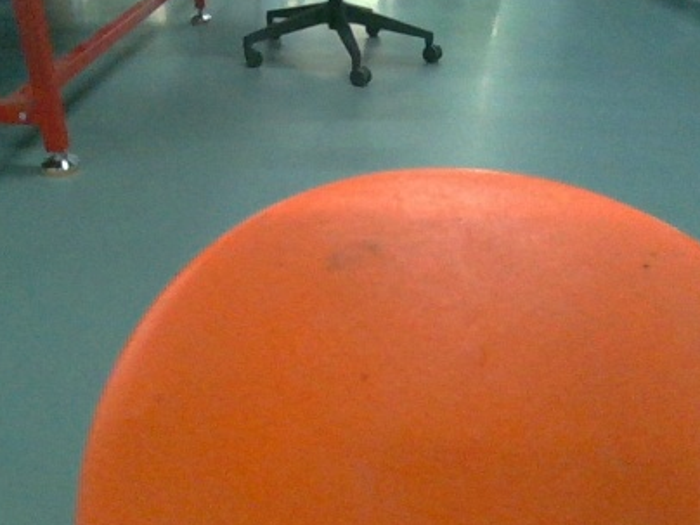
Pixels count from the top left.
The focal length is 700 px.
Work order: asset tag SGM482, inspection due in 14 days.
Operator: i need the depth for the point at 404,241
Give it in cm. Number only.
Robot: 8.5
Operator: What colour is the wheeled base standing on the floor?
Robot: The wheeled base is black.
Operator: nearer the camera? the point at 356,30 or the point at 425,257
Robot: point at 425,257
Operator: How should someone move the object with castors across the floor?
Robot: Roll it slowly on its castors and keep it clear of the metal frame's legs.
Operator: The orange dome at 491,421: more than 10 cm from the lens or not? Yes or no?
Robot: No
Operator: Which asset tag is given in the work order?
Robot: SGM482
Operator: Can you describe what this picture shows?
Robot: A large, rounded orange surface fills the foreground, with a blue-green floor, a black five-legged wheeled base and part of a red metal frame behind it.
